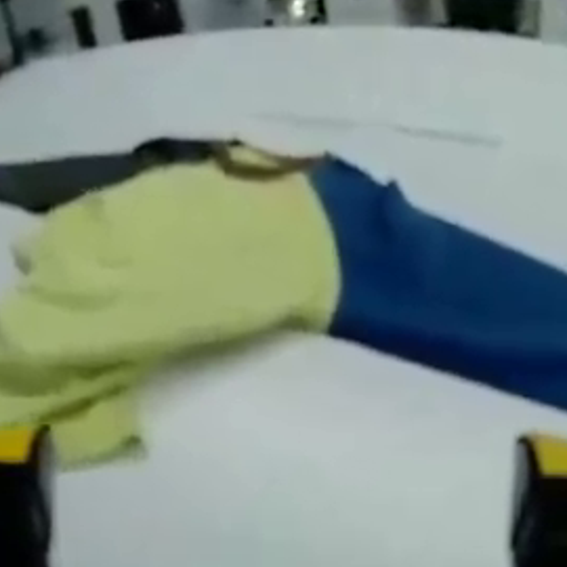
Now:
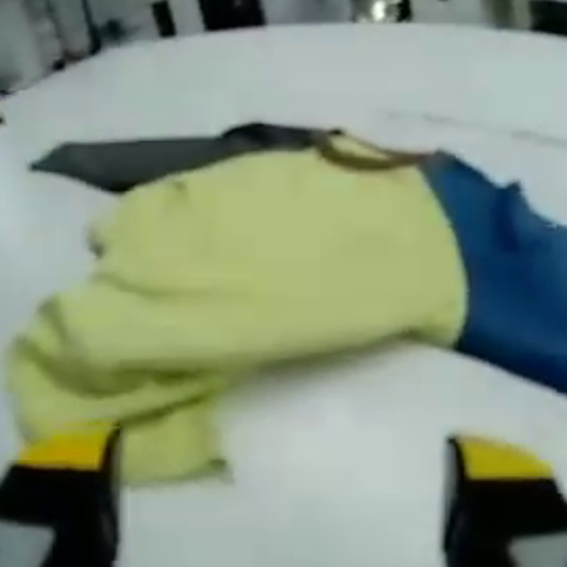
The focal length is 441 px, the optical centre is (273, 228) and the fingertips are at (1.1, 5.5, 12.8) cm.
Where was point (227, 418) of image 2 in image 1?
[141, 404]
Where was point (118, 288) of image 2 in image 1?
[44, 299]
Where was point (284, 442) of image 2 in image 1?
[190, 422]
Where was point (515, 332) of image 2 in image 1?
[388, 317]
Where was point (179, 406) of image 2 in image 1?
[100, 397]
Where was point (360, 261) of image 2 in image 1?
[249, 261]
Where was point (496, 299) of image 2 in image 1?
[370, 287]
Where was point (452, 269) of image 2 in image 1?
[329, 263]
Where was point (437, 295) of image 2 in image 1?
[315, 286]
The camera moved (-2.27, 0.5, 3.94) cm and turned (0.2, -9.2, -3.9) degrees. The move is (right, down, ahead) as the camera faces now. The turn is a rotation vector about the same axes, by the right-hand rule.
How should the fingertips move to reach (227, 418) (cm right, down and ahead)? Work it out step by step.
In image 1: (141, 404)
Lens distortion: too large to triangulate
Depth by eye ≈ 20.8 cm
Right of the camera ≈ -2.3 cm
Down from the camera ≈ 9.6 cm
From the fingertips = (right, down, depth) − fingertips = (-2.3, 9.6, 20.8) − (1.1, 5.5, 12.8) = (-3.4, 4.1, 8.0) cm
Would the fingertips close on that exact spot? no
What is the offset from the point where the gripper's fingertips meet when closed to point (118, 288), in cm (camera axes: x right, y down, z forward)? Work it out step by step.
In image 1: (44, 299)
Lens distortion: too large to triangulate
Depth by eye ≈ 26.1 cm
Right of the camera ≈ -9.7 cm
Down from the camera ≈ 3.7 cm
From the fingertips = (right, down, depth) − fingertips = (-9.7, 3.7, 26.1) − (1.1, 5.5, 12.8) = (-10.8, -1.8, 13.3) cm
Would the fingertips close on that exact spot? no
